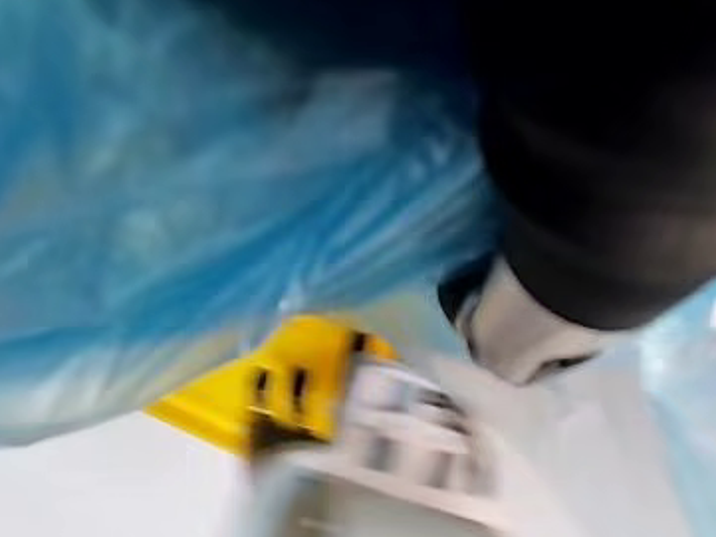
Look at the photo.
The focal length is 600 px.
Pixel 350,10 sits 9.8 centimetres from the camera.
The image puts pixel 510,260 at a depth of 8.8 centimetres.
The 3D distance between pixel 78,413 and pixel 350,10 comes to 9.0 centimetres.
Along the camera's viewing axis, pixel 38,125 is 11.0 centimetres out.
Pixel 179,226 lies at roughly 10.5 centimetres from the camera.
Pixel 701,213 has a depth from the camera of 6.7 centimetres.
